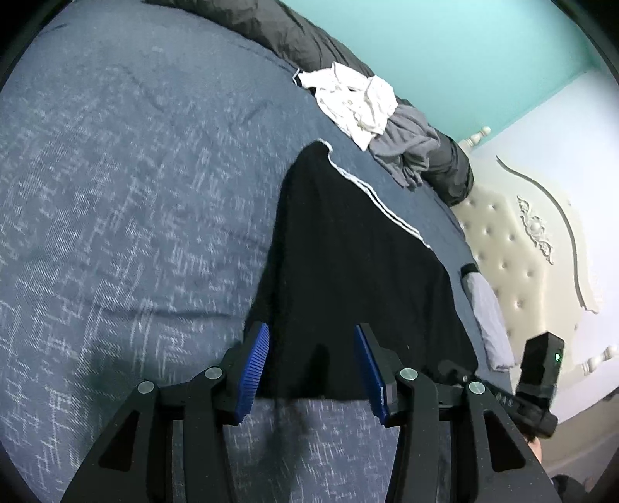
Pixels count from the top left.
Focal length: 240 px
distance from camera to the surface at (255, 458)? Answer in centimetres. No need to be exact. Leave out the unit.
11

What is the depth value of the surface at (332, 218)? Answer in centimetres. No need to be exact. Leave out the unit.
24

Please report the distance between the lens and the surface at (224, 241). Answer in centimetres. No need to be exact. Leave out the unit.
18

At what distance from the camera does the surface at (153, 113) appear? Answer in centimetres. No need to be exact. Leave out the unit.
16

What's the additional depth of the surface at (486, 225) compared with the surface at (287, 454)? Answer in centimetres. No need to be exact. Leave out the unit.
82

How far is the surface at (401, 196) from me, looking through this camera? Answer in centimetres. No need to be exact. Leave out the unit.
63

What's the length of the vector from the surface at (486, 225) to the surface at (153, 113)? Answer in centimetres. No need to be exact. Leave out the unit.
128

